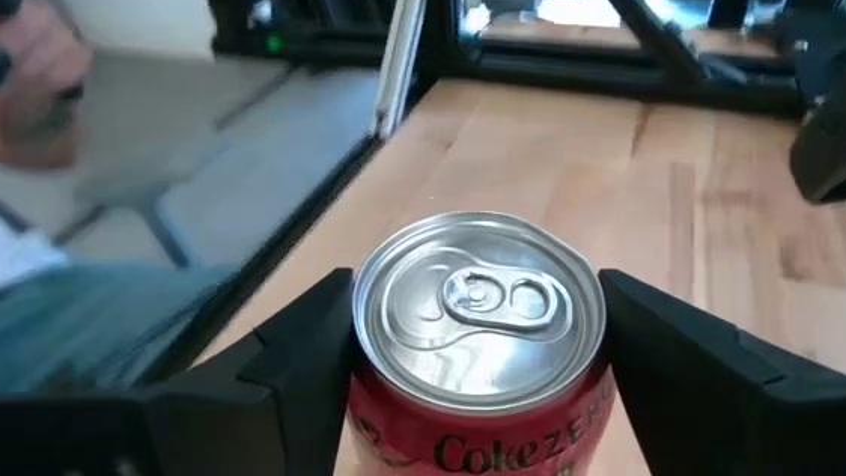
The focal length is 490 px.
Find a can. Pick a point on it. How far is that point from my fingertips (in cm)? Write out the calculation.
Where the fingertips would meet: pixel (490, 289), depth: about 10.9 cm
Can: pixel (482, 383), depth: about 8.4 cm
Ahead = object depth - fingertip depth = 8.4 - 10.9 = -2.5 cm
Right of the fingertips: about -0.4 cm
Down from the fingertips: about 1.2 cm
Total distance = sqrt(ahead^2 + right^2 + down^2) = sqrt((-2.5)^2 + (-0.4)^2 + 1.2^2) = 2.8 cm
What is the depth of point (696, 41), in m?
0.490
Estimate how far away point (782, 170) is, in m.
0.331
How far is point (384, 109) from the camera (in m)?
0.410
